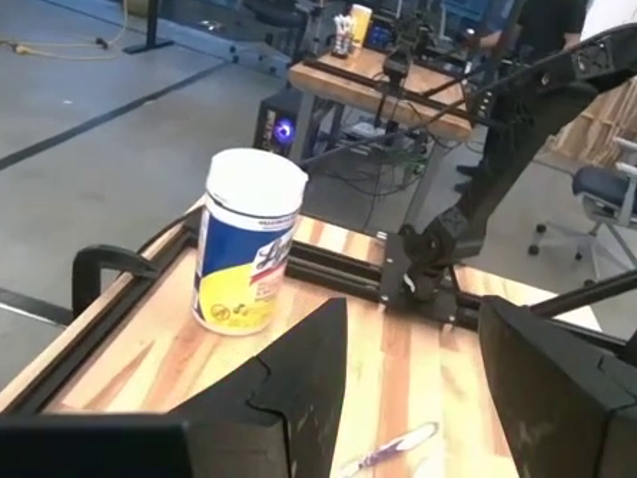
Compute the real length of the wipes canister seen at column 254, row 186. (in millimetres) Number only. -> 227
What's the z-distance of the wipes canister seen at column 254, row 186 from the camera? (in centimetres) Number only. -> 49.1
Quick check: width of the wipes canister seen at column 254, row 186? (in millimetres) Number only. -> 101
